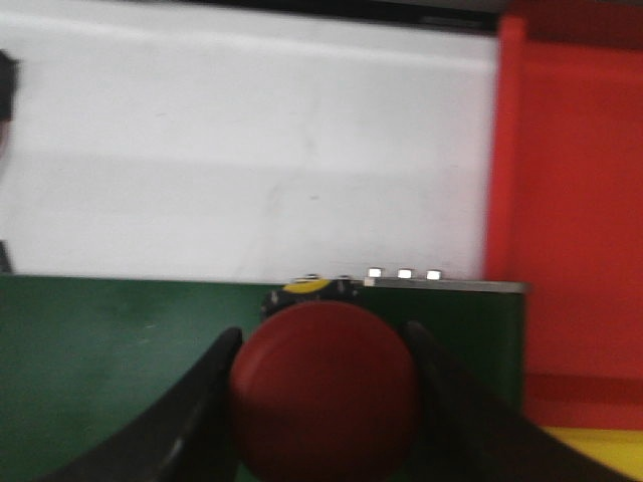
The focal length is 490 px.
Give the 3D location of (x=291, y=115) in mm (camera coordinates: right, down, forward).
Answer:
(-17, -71, 309)

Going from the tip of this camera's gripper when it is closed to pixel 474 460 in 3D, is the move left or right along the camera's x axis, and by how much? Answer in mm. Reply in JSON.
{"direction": "right", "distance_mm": 17}

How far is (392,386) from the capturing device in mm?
87

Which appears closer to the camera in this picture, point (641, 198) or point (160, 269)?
point (160, 269)

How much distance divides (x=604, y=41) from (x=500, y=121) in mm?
106

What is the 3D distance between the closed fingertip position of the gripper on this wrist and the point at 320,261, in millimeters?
181

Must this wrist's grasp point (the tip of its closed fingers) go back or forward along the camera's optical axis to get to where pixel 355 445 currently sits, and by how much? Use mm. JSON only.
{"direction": "back", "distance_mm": 33}

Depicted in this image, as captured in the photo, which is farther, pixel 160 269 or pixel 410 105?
pixel 410 105

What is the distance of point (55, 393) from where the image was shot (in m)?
0.212

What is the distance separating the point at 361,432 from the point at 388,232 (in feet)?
0.730

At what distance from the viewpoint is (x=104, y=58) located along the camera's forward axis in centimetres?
30.7

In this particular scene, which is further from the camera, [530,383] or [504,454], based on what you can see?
[530,383]

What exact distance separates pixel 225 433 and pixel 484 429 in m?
0.044

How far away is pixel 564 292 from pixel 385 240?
111mm

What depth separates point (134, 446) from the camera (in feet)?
0.226

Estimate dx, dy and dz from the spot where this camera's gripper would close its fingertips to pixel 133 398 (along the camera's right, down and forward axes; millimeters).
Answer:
(-82, 40, 97)

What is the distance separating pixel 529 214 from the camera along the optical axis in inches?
11.99

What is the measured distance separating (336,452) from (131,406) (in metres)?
0.159

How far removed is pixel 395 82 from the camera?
316 millimetres

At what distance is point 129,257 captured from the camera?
29.0 centimetres

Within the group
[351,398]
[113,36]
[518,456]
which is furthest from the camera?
[113,36]

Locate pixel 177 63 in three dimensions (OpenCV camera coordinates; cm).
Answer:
(-8.8, -10.3, 31.0)

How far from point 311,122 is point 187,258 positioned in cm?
11.3

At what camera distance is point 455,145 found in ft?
1.023

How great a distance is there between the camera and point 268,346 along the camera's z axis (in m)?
0.089

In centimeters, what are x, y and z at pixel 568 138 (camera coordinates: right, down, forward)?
(15.8, -5.8, 31.5)

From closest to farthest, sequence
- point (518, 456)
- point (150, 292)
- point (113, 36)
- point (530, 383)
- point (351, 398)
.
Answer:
point (518, 456)
point (351, 398)
point (150, 292)
point (530, 383)
point (113, 36)
